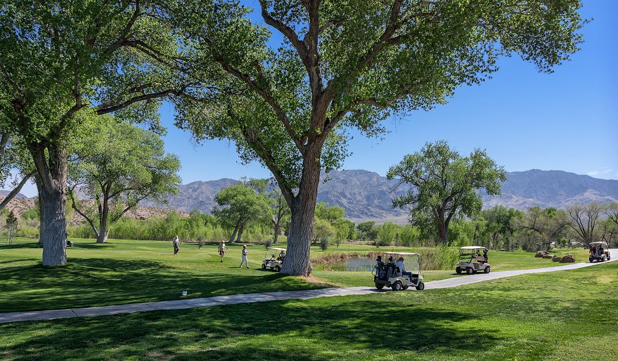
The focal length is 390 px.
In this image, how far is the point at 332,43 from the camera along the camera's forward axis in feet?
70.0

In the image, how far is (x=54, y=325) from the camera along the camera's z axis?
31.6 ft

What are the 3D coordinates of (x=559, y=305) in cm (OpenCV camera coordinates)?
(971, 483, 1498)

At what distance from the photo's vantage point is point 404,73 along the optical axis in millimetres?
16344

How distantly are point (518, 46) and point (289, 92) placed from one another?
37.0ft

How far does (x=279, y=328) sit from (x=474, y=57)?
14.8 metres

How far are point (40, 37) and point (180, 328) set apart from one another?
15289 mm

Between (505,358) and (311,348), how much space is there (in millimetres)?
3919

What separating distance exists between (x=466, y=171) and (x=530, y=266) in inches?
635

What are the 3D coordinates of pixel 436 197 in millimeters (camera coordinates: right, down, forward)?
(16104, 2180, 49062)

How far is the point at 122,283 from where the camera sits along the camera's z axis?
19062 millimetres

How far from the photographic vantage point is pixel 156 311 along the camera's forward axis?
11625 millimetres

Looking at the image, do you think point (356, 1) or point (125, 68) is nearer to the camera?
point (356, 1)

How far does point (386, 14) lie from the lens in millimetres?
17188

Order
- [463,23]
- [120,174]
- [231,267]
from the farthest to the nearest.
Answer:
[120,174] > [231,267] > [463,23]

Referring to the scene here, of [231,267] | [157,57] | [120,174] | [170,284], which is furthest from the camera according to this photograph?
[120,174]

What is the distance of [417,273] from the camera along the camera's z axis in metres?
20.1

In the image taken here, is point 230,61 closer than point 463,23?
No

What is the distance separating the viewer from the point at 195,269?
86.5ft

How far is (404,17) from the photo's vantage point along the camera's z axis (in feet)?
64.7

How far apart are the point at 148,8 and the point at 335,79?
11.0 metres

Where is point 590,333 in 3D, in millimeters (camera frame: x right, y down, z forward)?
(7024, 3817, 9656)
